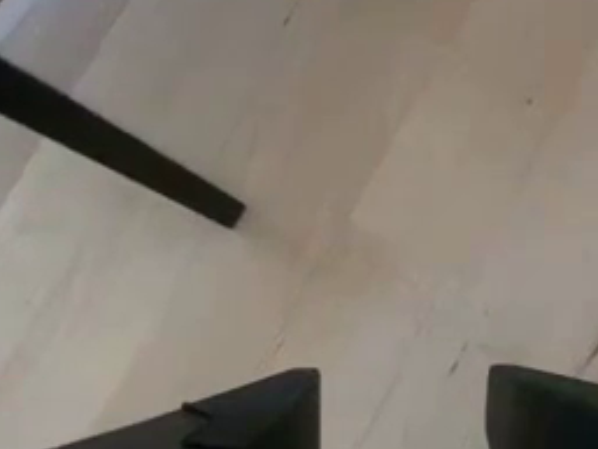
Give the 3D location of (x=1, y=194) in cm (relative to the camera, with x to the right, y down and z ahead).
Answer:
(-13.3, -1.3, 34.2)

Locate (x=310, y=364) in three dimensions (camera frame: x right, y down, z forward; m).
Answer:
(0.004, 0.050, 0.269)

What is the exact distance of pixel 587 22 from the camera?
10.60 inches

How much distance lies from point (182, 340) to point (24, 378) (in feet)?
0.241

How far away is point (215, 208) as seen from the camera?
282mm

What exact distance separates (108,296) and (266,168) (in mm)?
83

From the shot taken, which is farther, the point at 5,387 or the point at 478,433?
the point at 5,387

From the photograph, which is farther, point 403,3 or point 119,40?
point 119,40

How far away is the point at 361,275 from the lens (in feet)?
0.893

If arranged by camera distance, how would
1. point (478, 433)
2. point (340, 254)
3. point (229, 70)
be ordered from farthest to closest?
point (229, 70)
point (340, 254)
point (478, 433)

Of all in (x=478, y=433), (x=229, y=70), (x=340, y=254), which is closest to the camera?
(x=478, y=433)

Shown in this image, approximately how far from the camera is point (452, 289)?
0.259 m

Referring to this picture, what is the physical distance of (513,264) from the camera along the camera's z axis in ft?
0.833

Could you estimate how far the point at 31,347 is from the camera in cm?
31.3

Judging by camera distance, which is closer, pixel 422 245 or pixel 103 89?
pixel 422 245

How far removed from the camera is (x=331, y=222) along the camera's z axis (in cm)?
28.3

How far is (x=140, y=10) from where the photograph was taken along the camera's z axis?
1.132 ft

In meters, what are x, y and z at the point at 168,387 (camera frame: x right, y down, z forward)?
(-0.050, 0.063, 0.286)

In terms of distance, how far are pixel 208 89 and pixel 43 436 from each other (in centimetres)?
15.6

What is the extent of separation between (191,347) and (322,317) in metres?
0.053

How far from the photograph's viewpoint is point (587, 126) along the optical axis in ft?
0.848

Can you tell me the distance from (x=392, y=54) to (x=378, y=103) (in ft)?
0.067

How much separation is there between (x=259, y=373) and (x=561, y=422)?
0.202m
